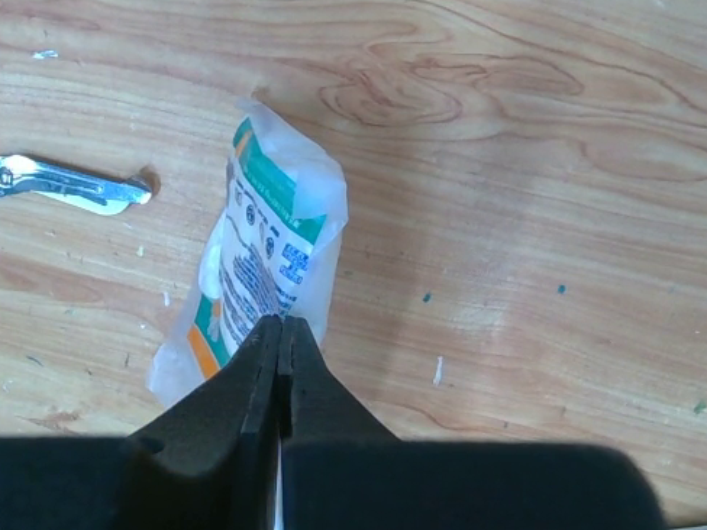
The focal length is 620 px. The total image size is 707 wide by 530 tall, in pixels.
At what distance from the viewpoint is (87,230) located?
0.23m

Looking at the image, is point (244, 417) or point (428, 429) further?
point (428, 429)

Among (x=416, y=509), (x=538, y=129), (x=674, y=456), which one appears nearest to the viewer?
(x=416, y=509)

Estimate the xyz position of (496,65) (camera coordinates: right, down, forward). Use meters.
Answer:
(0.045, -0.063, 0.198)

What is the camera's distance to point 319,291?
15.1 cm

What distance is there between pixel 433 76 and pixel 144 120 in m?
0.10

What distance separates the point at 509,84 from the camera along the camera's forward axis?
20.0cm

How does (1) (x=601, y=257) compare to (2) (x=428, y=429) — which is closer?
(1) (x=601, y=257)

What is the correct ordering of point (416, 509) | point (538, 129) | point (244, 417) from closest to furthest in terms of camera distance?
1. point (416, 509)
2. point (244, 417)
3. point (538, 129)

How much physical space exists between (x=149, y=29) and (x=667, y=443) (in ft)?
0.77

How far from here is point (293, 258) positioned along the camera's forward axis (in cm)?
14.8

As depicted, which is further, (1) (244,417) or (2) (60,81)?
(2) (60,81)

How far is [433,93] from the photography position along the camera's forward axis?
202 millimetres

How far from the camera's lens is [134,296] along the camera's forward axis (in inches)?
9.24

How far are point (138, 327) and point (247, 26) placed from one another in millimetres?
120

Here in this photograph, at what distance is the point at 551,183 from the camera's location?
20.9cm

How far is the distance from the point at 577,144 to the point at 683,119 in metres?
0.03

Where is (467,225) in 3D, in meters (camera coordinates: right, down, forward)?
(0.038, -0.014, 0.215)

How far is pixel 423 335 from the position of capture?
230 mm

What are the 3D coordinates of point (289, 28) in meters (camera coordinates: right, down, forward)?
(-0.021, -0.077, 0.200)

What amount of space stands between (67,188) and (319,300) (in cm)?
12.4

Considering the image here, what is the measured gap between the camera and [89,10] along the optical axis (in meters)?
0.20

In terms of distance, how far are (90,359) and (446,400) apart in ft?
0.47
